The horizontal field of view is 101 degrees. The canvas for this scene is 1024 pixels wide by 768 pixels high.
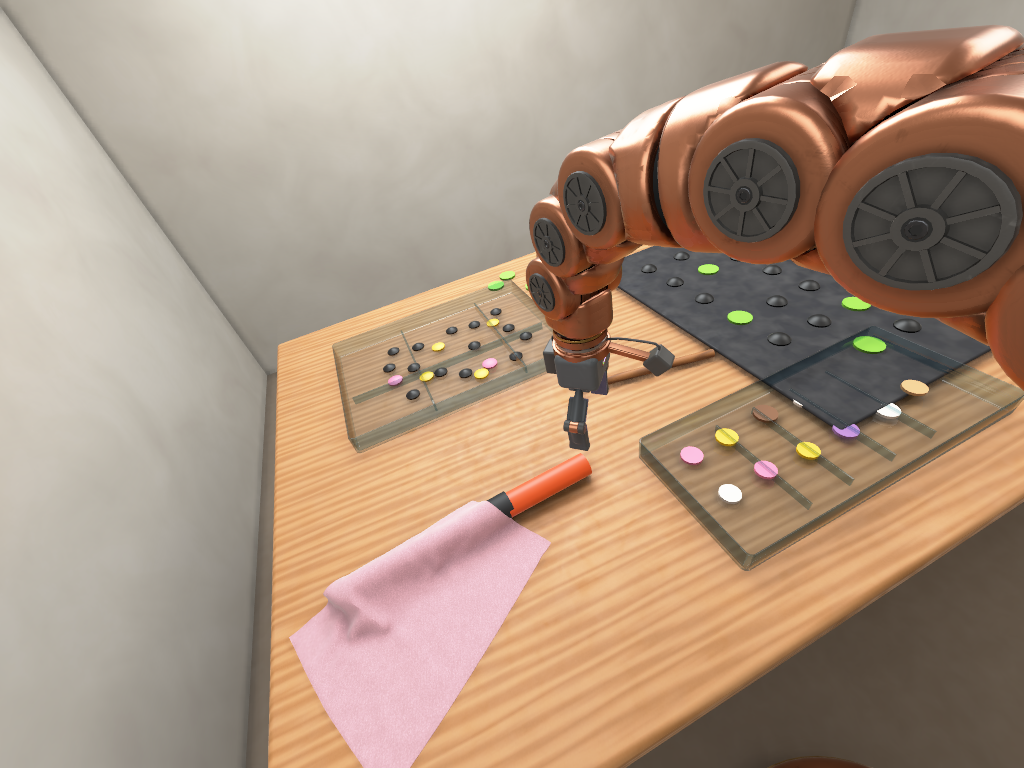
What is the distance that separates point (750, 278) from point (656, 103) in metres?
2.109

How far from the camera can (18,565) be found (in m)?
0.811

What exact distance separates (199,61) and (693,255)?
215.5 cm

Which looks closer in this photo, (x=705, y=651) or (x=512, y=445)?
(x=705, y=651)

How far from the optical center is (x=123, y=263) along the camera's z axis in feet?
5.220

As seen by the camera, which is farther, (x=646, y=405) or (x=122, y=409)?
(x=122, y=409)

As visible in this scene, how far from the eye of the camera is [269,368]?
2610mm

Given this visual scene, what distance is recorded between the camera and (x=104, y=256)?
4.897 feet

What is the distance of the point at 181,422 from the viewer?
5.017 ft

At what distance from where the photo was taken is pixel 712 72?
2701mm

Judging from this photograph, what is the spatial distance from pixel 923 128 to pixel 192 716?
62.69 inches

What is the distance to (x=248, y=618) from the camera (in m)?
1.435

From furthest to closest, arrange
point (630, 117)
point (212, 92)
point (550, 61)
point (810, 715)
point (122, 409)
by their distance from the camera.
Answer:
point (630, 117) → point (550, 61) → point (212, 92) → point (122, 409) → point (810, 715)

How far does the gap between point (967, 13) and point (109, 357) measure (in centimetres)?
447.0

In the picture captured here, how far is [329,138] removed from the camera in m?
2.096

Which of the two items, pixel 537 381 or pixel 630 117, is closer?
pixel 537 381

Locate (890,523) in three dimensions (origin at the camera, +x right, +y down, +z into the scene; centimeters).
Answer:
(57.6, 21.2, 64.4)

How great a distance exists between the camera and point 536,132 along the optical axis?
2.473 meters

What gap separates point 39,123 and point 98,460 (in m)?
1.266

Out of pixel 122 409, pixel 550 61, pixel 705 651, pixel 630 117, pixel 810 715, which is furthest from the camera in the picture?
pixel 630 117

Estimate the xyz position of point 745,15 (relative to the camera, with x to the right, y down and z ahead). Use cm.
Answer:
(142.7, -225.2, 258.5)

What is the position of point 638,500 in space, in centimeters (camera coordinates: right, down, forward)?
(22.3, 20.5, 74.6)

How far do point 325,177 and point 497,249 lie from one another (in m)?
1.069
